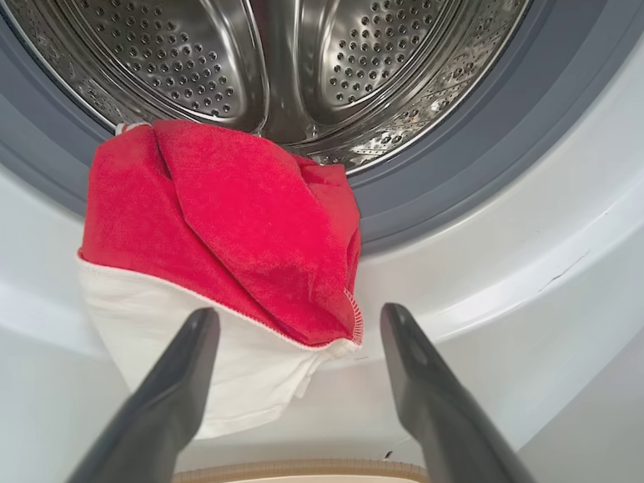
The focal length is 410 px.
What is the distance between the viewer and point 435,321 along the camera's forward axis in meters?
0.275

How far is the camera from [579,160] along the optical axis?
0.731 feet

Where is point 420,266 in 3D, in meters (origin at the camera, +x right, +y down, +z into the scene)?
(0.063, 0.016, 0.259)

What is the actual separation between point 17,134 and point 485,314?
0.295 meters

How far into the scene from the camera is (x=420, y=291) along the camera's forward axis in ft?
0.880

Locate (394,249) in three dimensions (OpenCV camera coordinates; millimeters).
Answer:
(45, 5, 254)

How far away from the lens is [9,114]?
0.671ft

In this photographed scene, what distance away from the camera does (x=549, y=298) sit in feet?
0.835

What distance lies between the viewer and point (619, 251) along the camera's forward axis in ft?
0.775

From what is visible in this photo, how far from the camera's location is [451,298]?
27.0 centimetres

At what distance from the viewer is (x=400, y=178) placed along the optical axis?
0.846ft

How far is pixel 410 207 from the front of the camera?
0.247m

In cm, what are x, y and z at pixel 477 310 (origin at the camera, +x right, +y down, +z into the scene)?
(10.5, 4.7, 27.0)
